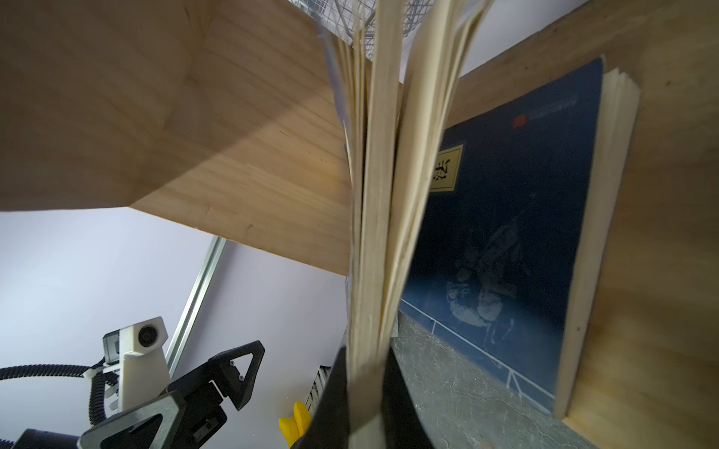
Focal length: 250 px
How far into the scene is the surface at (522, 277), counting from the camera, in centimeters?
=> Approximately 11.3 centimeters.
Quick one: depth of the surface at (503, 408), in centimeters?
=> 30.6 centimeters, roughly.
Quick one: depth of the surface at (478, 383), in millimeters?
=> The depth is 342 millimeters.
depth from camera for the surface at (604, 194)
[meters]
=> 0.099 meters, roughly.
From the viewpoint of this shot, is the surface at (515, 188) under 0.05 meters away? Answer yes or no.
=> no
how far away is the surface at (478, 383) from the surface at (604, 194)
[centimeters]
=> About 33.5 centimeters.
